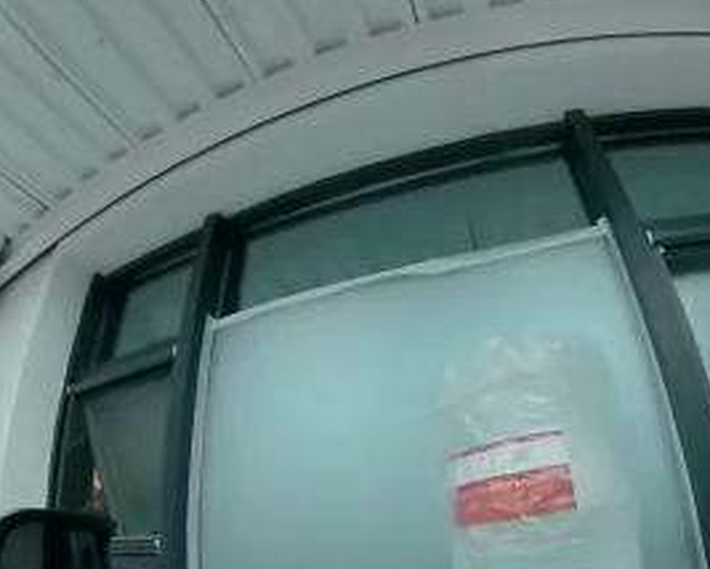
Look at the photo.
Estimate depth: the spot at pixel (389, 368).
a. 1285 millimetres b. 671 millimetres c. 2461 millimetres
a
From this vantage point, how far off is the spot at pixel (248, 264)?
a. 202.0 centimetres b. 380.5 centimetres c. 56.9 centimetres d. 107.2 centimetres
a
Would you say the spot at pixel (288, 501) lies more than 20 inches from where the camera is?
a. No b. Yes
b
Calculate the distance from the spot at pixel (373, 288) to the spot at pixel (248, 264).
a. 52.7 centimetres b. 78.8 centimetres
b
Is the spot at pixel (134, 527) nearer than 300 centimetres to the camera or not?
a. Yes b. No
a
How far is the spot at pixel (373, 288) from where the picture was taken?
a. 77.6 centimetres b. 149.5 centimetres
b
